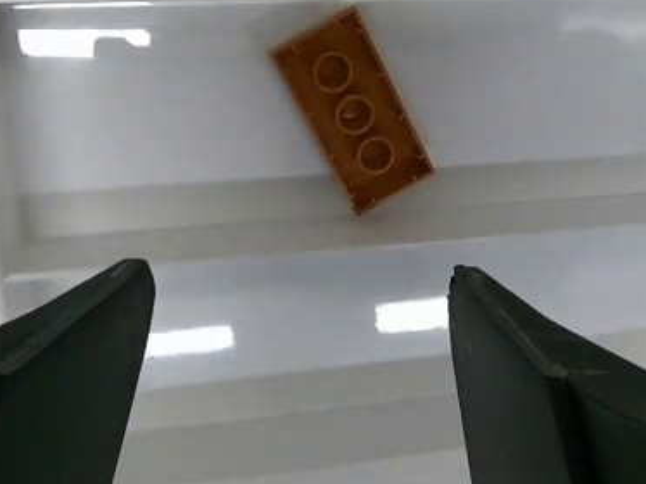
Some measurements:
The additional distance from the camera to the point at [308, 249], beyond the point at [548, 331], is 13 cm.
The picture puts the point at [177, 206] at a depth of 24 cm.
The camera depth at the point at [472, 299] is 12 cm.
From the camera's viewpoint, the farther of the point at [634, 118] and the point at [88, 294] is the point at [634, 118].
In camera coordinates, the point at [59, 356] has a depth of 10 cm.
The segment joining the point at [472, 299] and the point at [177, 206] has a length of 14 cm.
